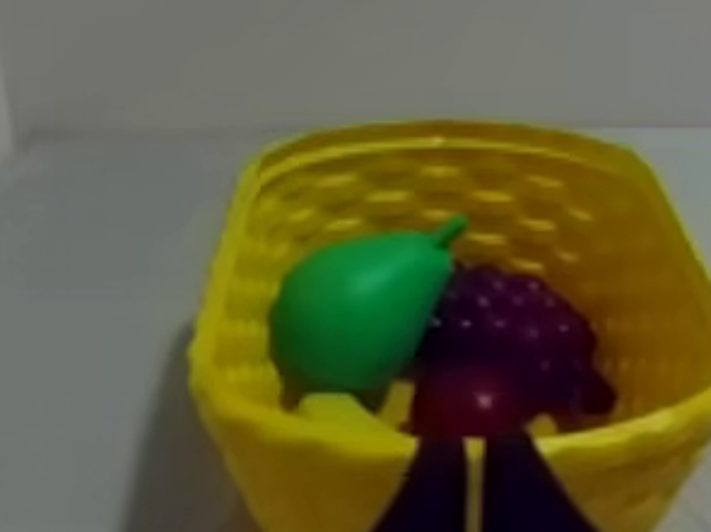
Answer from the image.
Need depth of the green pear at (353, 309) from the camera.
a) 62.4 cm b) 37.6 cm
b) 37.6 cm

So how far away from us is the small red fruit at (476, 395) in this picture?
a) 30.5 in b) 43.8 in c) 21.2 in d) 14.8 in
d) 14.8 in

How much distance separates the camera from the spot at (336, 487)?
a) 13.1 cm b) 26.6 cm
b) 26.6 cm

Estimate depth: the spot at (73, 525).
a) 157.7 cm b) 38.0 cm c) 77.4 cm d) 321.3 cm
b) 38.0 cm

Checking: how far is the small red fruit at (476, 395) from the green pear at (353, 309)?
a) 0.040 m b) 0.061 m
b) 0.061 m

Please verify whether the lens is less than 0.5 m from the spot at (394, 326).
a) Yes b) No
a) Yes

